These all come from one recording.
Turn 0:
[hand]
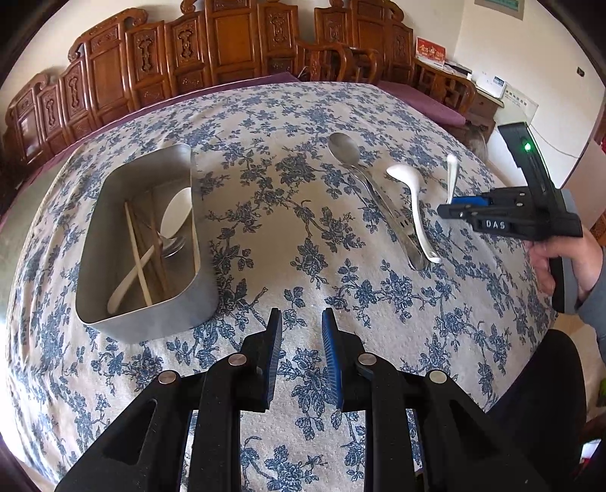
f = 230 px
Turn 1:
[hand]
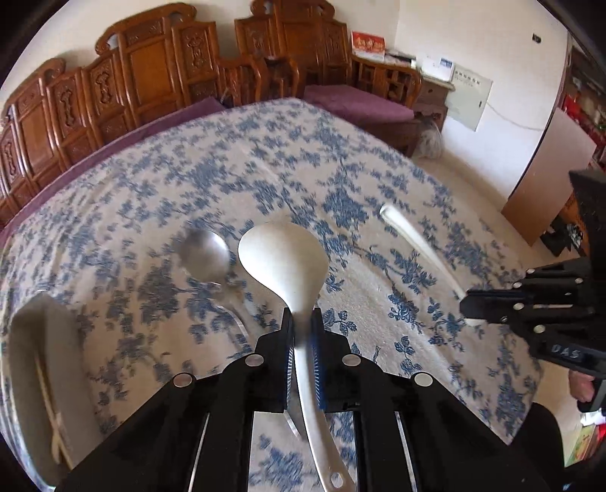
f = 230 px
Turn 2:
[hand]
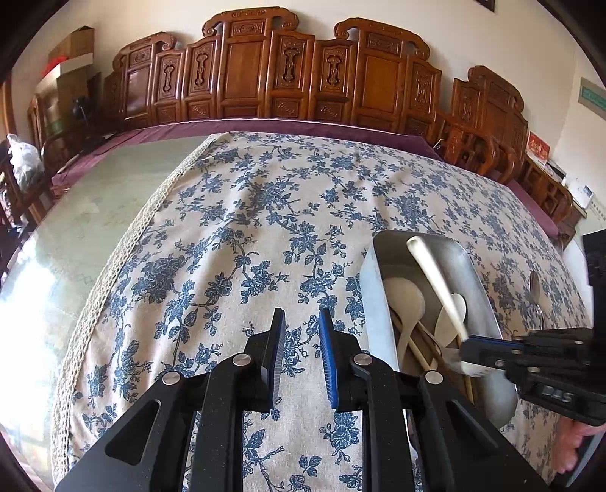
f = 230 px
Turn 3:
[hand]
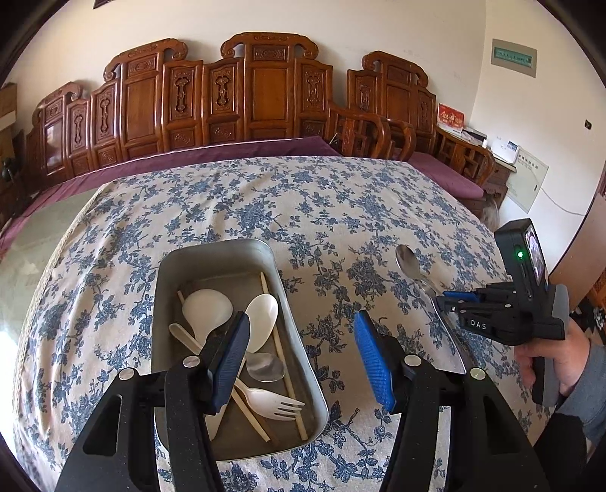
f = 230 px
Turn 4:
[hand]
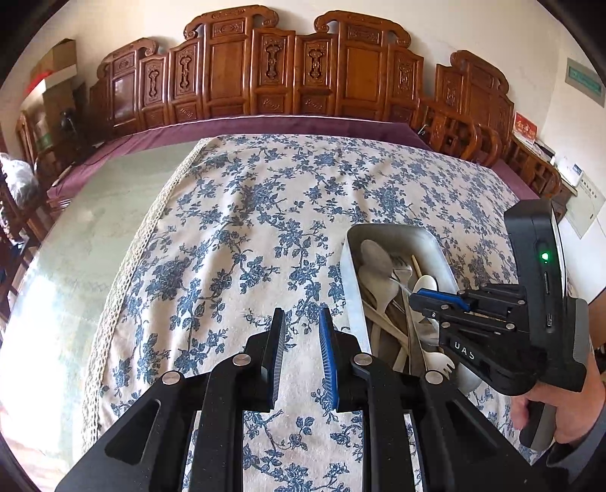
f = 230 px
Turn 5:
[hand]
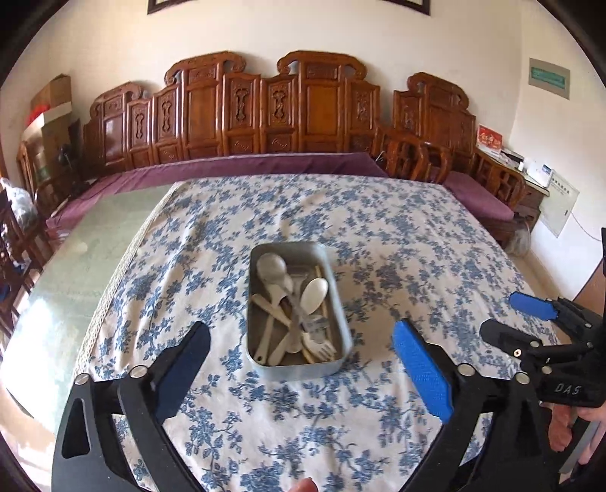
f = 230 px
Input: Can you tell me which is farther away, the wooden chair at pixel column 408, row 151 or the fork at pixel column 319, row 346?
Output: I'd go with the wooden chair.
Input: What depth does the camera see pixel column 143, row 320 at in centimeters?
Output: Around 30.9 cm.
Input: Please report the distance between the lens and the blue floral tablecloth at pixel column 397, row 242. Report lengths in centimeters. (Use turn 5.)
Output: The depth is 48.4 cm.
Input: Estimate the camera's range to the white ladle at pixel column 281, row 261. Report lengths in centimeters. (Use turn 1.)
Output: Its depth is about 13.3 cm.
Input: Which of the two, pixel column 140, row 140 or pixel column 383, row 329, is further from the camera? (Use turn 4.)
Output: I'd go with pixel column 140, row 140.
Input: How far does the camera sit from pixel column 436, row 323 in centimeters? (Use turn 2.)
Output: Somewhere near 20.2 cm.
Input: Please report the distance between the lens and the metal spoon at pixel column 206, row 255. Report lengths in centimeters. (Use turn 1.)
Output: It's about 19.0 cm away.
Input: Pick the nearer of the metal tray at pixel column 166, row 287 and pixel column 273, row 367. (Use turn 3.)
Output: I'd say pixel column 273, row 367.
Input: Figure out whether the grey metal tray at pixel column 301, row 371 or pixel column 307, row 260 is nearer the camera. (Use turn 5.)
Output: I'd say the grey metal tray at pixel column 301, row 371.
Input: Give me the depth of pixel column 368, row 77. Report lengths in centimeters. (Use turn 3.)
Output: Roughly 104.6 cm.
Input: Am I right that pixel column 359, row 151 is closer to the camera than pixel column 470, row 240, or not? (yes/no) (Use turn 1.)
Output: No.
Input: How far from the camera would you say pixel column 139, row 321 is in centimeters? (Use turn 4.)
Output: Roughly 22.5 cm.
